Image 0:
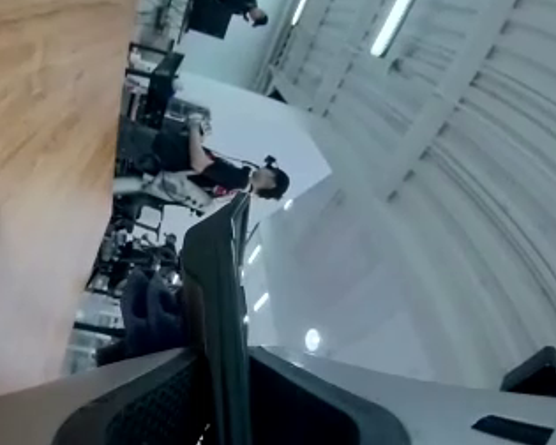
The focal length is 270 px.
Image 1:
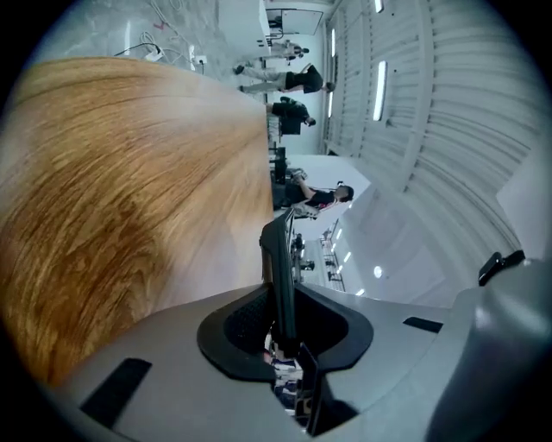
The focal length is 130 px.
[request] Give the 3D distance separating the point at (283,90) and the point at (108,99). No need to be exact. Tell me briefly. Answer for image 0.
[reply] approx 4.6 m
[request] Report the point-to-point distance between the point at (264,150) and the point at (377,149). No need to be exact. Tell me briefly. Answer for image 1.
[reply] I'd say 3.1 m.
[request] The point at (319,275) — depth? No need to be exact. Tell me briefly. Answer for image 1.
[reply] I'd estimate 5.9 m.
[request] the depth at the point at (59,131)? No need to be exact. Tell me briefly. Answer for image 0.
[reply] 0.4 m from the camera.
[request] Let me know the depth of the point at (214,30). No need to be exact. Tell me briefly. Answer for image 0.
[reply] The camera is 2.6 m from the point at (214,30).
